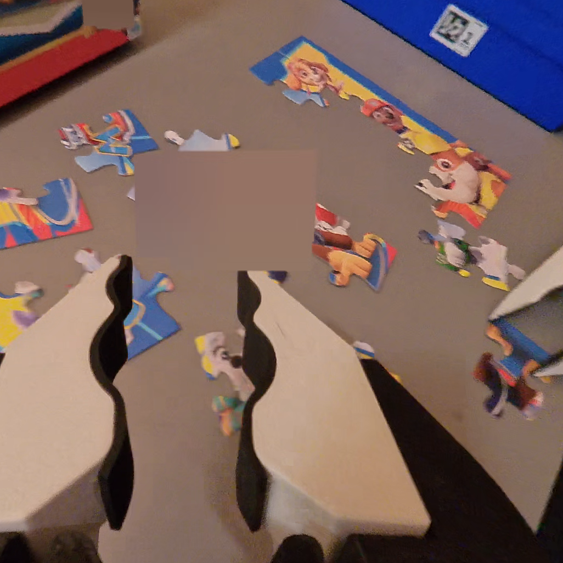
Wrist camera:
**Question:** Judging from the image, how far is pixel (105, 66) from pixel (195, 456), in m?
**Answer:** 0.306 m

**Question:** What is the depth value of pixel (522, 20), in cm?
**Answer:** 44.9 cm

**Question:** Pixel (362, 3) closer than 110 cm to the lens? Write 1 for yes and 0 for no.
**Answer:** 1

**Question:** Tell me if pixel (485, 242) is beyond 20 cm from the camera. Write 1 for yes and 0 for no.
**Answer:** 1

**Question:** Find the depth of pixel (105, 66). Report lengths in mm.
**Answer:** 343 mm

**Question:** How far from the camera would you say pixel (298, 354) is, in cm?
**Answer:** 9.7 cm

